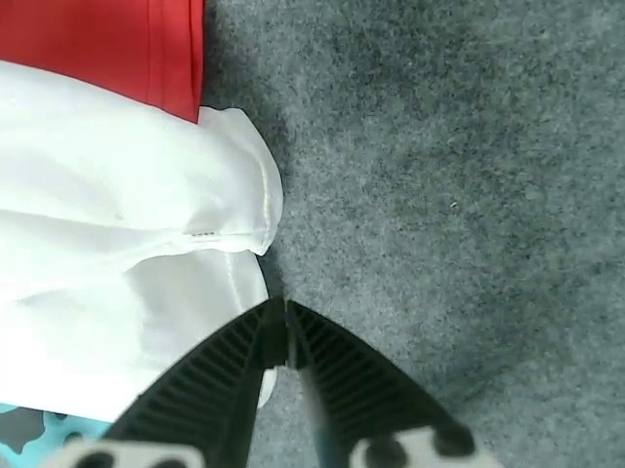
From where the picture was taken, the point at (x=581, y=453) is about 25.8cm away.
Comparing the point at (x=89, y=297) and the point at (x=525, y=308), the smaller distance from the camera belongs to the point at (x=89, y=297).
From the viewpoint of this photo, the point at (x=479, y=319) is 23.9cm away.
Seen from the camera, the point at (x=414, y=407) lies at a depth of 8.5cm.
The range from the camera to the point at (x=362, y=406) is 8.6cm.
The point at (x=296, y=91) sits 21.3cm from the camera.
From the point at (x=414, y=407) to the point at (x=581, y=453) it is 24.1cm.
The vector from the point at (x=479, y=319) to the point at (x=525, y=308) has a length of 2.4cm.
